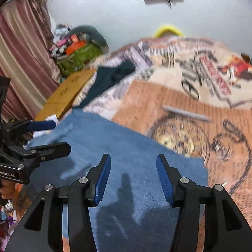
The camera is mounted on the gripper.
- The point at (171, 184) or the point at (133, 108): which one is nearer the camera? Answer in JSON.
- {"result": "point at (171, 184)"}
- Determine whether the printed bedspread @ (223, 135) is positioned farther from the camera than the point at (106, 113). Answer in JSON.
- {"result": false}
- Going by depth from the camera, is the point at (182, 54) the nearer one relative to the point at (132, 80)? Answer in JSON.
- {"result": false}
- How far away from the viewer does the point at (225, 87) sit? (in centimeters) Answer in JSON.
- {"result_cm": 25.4}
